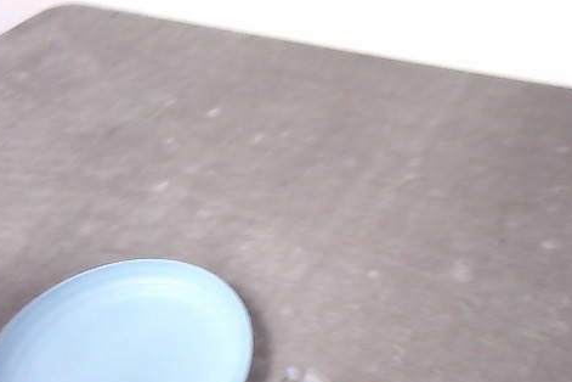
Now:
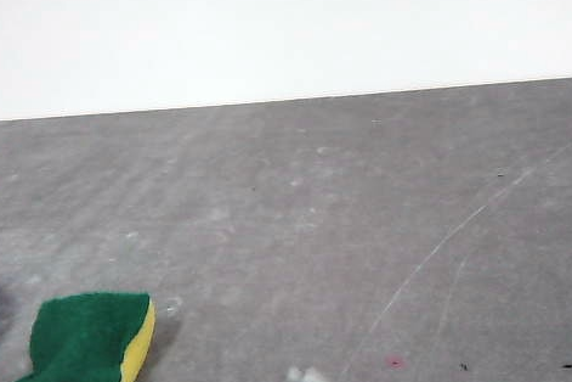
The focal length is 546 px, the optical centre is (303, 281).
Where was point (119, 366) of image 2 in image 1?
out of view
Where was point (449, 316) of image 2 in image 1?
out of view
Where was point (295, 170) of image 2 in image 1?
[551, 223]
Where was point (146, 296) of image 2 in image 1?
out of view
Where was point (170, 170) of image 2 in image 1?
[413, 178]
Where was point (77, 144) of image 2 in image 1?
[316, 99]
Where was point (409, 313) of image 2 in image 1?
out of view
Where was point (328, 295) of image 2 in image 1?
out of view
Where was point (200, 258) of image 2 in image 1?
[442, 337]
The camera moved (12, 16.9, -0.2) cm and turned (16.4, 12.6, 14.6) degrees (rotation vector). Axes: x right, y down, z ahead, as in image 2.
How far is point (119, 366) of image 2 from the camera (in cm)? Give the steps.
Same point in image 1: out of view, so can't triangulate
Depth by eye ≈ 29.5 cm
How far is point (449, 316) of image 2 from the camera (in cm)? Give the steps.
Same point in image 1: out of view, so can't triangulate
Depth by eye ≈ 33.7 cm
